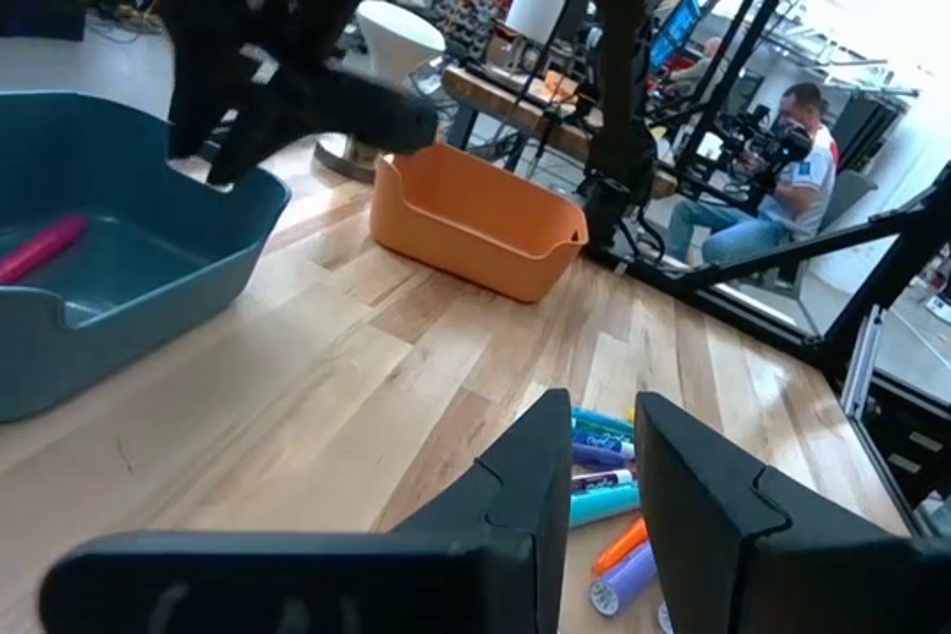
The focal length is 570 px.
To get to the pink marker at (57, 236) in this view, which way must the blue marker at (589, 439) slide, left or right?
(1) left
(2) right
(1) left
The pink marker at (57, 236) stays where it is. Does the blue marker at (589, 439) need to move up or down in the image to get there?
(1) up
(2) down
(1) up
